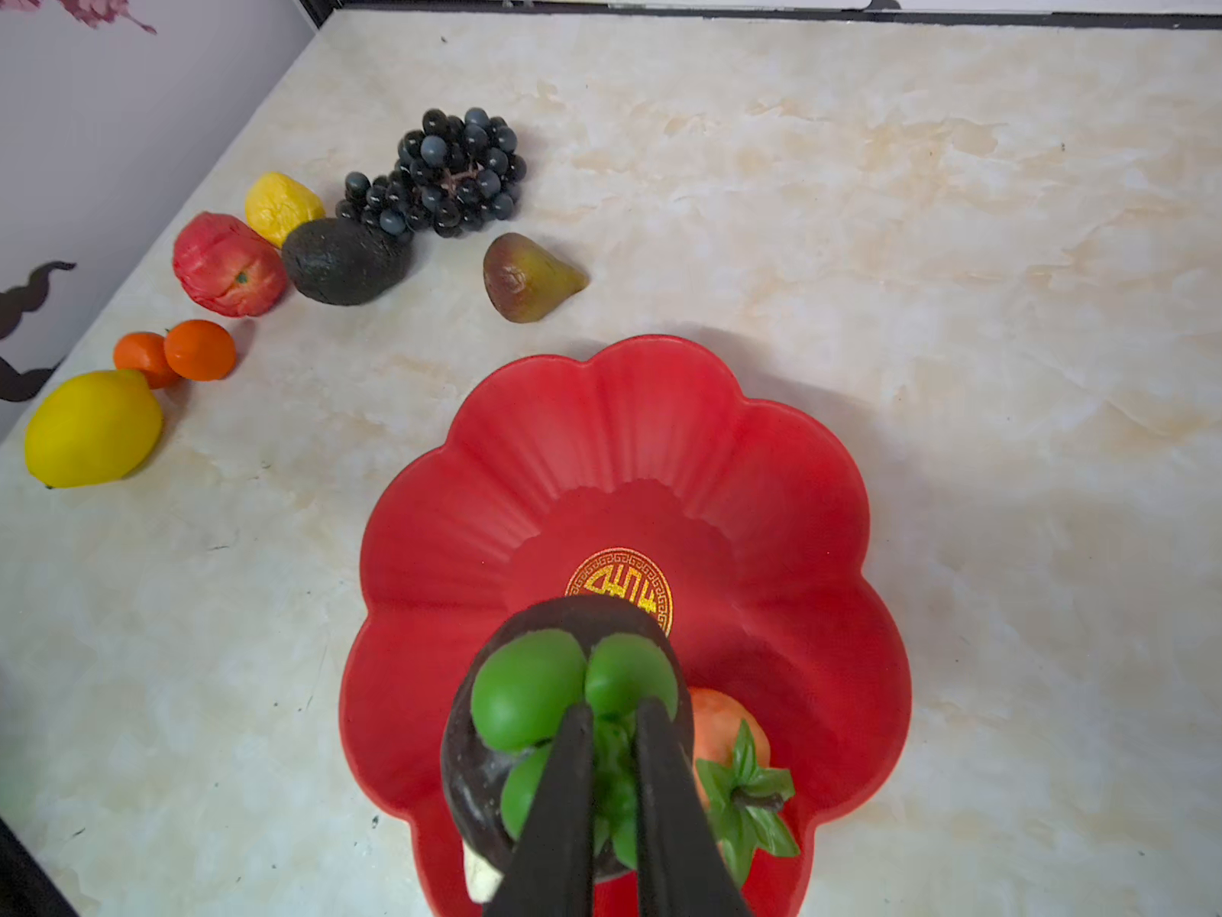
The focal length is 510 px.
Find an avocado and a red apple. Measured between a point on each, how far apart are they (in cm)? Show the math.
Avocado: pixel (347, 262), depth ≈ 36.6 cm
Red apple: pixel (224, 259), depth ≈ 38.2 cm
Difference in the image plane ≈ 10.0 cm
Depth difference = 38.2 − 36.6 = 1.6 cm
Straight-line distance = √(difference in the image plane² + depth difference²) = √(10.0² + 1.6²) = 10.1 cm
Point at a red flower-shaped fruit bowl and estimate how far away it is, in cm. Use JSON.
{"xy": [612, 475], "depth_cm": 30.0}
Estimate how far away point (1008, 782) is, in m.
0.215
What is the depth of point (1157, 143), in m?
0.301
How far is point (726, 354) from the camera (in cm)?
31.7
